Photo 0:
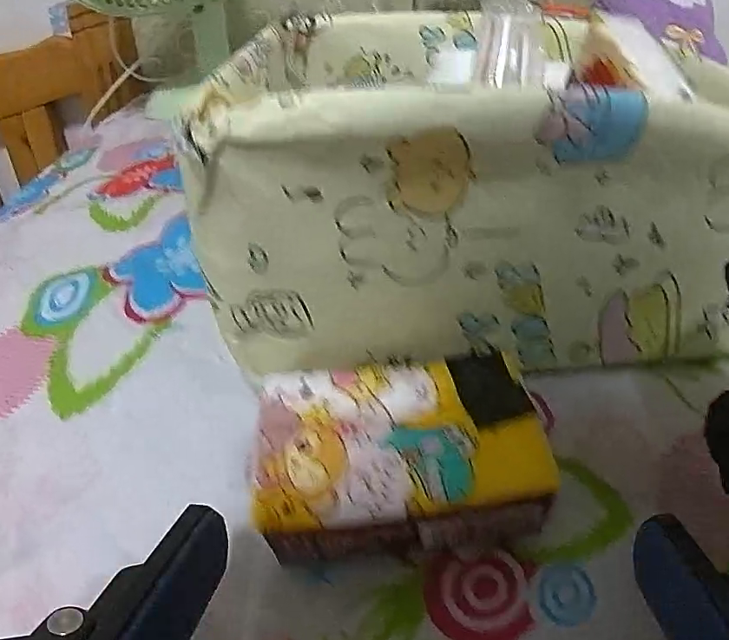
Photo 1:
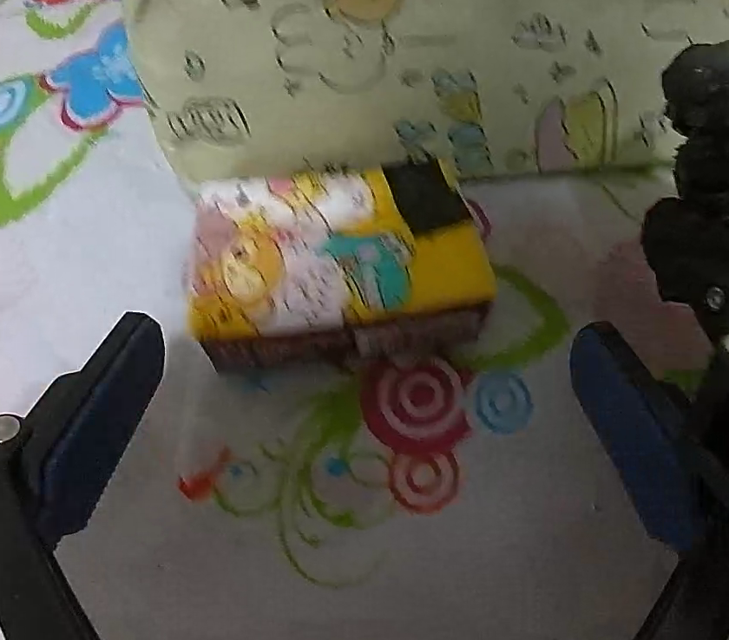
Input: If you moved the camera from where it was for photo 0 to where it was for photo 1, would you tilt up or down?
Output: Down
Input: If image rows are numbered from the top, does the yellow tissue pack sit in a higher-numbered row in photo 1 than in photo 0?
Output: No
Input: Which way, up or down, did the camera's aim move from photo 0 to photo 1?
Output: Down
